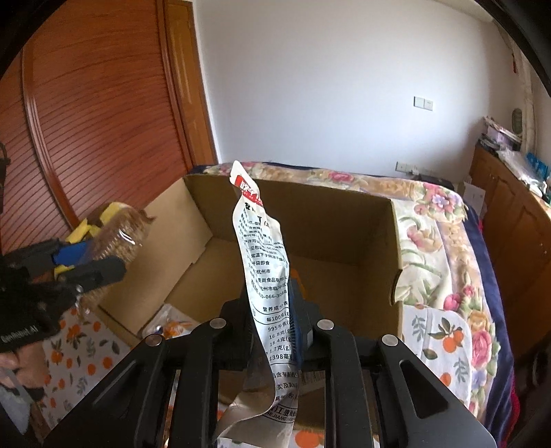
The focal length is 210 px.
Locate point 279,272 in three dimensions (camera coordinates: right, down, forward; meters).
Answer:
(0.005, 0.020, 0.096)

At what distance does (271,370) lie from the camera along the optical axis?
0.074 m

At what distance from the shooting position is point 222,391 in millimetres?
176

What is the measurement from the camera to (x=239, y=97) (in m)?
1.657

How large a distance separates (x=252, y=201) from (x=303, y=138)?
183.5 centimetres

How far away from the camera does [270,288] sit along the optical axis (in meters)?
0.089

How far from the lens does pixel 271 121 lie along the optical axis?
1.731m

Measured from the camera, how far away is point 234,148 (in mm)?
2040

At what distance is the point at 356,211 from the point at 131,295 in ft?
1.006

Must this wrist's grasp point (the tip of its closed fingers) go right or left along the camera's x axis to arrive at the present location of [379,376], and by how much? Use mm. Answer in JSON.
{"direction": "right", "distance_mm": 37}

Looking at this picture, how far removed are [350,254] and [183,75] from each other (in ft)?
6.318

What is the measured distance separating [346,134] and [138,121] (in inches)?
59.72

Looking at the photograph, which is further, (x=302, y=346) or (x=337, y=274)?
(x=337, y=274)

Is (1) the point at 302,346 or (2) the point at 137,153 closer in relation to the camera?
(1) the point at 302,346

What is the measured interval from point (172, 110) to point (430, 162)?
1944 millimetres

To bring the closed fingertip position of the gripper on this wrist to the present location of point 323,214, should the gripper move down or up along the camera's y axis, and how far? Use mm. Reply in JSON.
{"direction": "up", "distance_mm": 53}

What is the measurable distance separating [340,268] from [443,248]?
0.631 meters

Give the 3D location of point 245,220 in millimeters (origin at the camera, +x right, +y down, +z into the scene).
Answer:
(-12, -4, 102)

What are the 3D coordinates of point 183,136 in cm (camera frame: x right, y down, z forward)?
(-45.0, -47.7, 96.9)

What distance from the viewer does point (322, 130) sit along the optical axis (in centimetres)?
162.2

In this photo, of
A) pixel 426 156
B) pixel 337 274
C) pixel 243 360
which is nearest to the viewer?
pixel 243 360

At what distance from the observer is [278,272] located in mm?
96

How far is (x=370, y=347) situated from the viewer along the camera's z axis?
66 mm

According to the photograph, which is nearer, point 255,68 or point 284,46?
point 284,46

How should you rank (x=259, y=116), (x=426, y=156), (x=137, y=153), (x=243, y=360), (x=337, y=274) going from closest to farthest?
(x=243, y=360), (x=337, y=274), (x=137, y=153), (x=426, y=156), (x=259, y=116)

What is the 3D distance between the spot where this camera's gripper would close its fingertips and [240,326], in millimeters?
51

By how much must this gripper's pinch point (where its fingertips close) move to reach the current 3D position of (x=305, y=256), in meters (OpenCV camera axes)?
(0.053, 0.007, 0.189)
